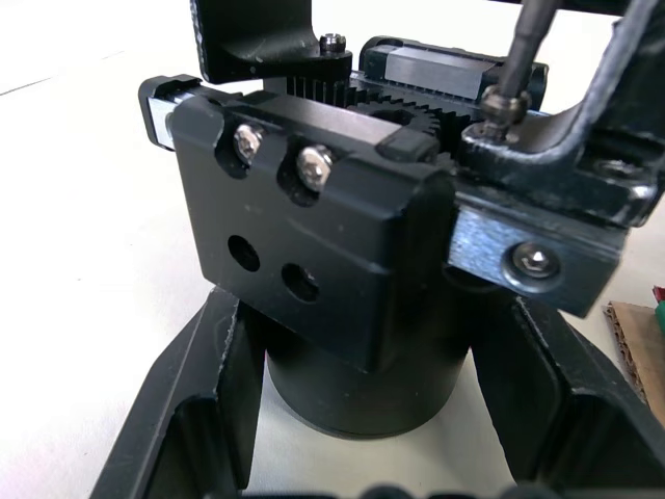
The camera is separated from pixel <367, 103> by 7.6 centimeters.
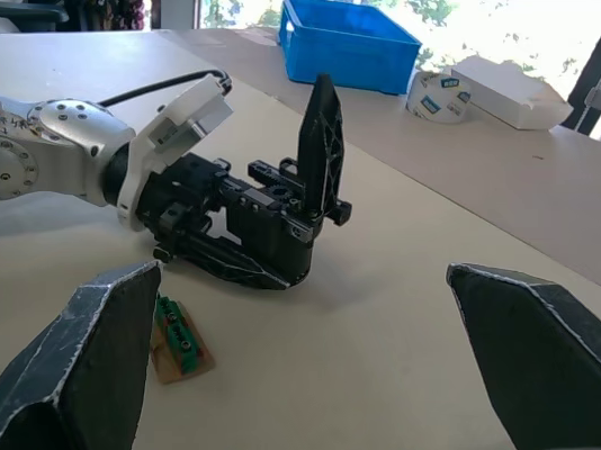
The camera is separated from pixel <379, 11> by 76.1 centimeters.
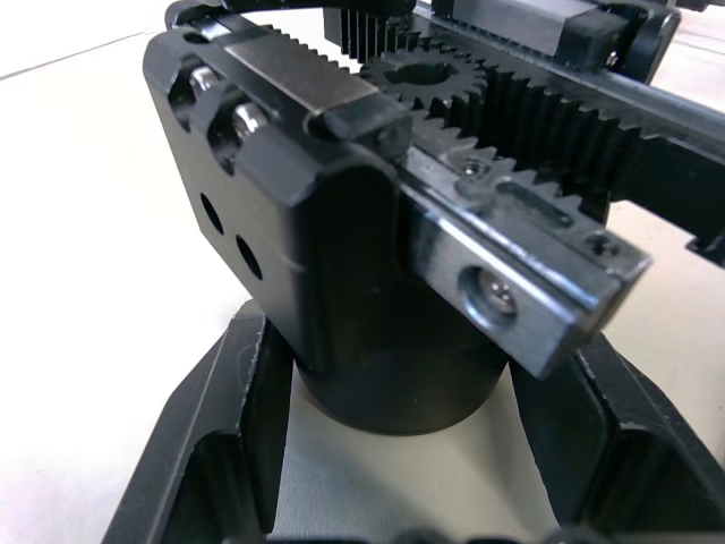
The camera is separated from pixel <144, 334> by 10.5 centimeters.
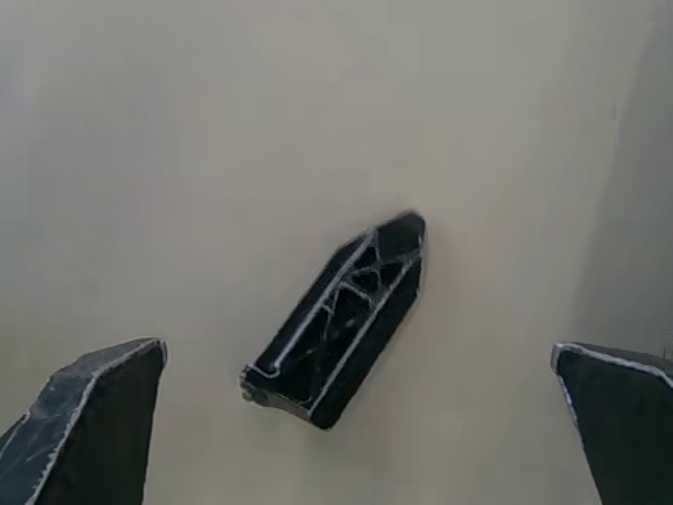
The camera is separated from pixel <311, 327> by 16.6 centimeters.
